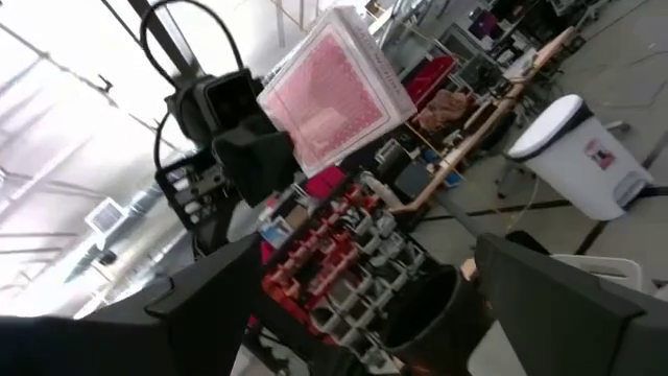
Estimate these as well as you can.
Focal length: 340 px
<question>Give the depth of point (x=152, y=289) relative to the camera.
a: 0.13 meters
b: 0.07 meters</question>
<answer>b</answer>
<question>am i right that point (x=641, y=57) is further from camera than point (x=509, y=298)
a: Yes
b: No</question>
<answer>a</answer>
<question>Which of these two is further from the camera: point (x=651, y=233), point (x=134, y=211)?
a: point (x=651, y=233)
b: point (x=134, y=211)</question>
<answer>b</answer>
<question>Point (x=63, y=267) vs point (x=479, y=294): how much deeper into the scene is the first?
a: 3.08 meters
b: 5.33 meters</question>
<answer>a</answer>
